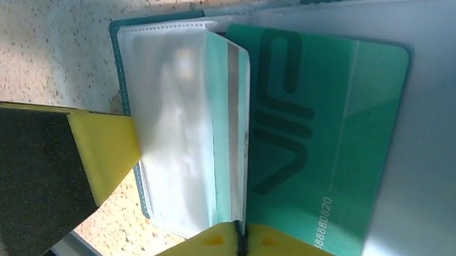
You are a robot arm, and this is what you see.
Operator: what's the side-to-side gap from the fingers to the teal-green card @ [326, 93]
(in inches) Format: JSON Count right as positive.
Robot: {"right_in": 0.9}
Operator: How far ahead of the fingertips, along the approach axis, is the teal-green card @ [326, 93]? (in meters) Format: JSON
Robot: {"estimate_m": 0.023}
